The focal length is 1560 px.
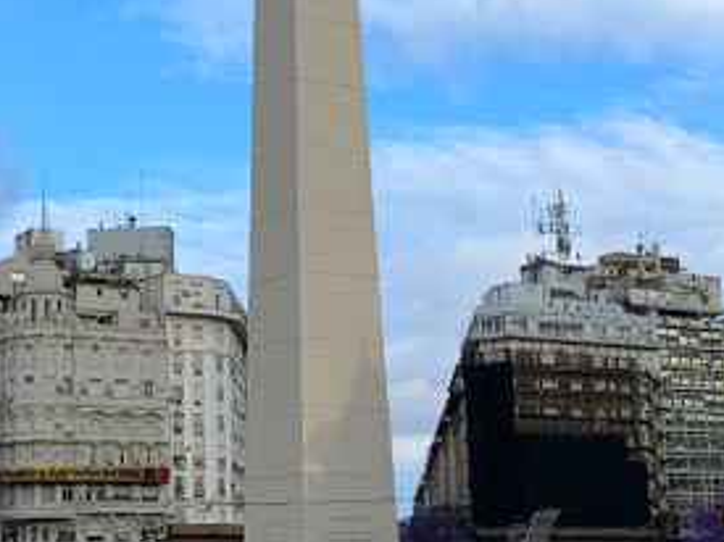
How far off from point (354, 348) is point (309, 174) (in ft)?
20.6

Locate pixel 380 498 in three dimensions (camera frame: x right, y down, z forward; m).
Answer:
(0.59, 7.88, 54.57)

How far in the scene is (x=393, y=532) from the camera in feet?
180

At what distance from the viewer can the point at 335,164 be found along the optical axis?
55.3 meters

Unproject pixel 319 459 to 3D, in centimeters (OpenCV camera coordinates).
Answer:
(-148, 644, 5372)

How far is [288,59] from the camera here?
55.6m

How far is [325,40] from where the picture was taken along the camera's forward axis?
56027 millimetres

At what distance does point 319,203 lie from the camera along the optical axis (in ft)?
180

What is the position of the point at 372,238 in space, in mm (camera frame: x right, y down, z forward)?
(333, -1183, 55921)

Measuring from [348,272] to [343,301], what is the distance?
1059 mm

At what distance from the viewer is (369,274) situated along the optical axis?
55647 mm

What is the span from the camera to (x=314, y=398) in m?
53.8

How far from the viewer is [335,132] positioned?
55.6m

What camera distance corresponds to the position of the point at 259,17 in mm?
57681
